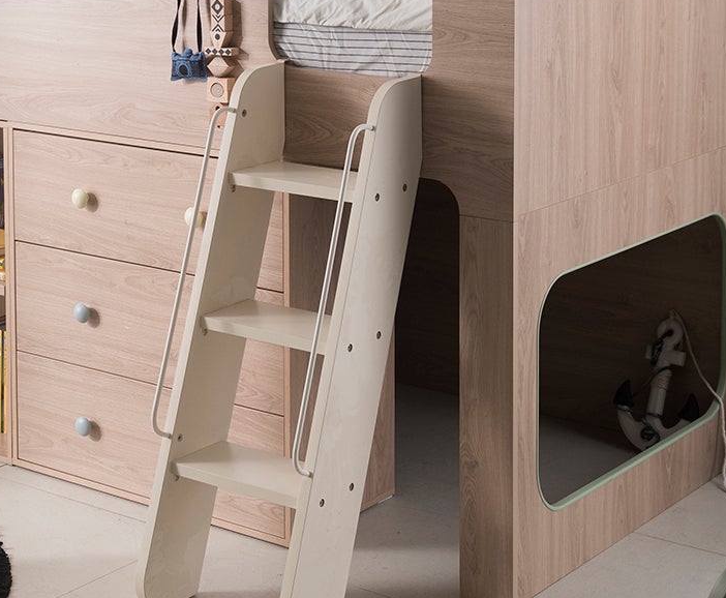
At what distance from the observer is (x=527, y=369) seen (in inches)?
105

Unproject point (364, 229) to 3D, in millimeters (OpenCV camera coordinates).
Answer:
(2, -105, 2486)

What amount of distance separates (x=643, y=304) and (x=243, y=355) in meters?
1.06

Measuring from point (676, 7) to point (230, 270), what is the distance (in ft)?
3.13

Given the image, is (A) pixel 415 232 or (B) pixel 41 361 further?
(A) pixel 415 232

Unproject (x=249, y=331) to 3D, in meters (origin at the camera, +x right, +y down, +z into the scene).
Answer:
(-0.18, 0.05, 2.59)

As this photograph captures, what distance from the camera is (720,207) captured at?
128 inches

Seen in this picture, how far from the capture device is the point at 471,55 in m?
2.56

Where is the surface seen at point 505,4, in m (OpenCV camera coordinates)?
(0.21, -0.45, 2.50)

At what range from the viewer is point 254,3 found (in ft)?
9.07

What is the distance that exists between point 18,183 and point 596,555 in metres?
1.28

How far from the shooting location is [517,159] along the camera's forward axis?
2560mm

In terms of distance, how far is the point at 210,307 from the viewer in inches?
105

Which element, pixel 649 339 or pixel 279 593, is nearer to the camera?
pixel 279 593

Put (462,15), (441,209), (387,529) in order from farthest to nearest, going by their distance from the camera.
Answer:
(441,209) > (387,529) > (462,15)

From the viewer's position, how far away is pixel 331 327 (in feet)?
8.17

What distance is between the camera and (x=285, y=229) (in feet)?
9.29

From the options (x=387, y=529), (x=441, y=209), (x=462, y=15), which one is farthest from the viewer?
(x=441, y=209)

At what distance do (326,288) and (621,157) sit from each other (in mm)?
694

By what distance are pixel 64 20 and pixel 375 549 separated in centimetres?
112

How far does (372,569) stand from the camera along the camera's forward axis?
9.38 feet

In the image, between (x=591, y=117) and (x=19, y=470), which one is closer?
(x=591, y=117)

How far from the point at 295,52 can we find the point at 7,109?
681mm
